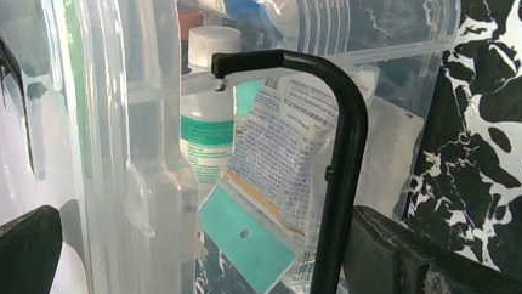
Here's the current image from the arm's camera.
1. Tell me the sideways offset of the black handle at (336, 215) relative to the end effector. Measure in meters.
right: 0.037 meters
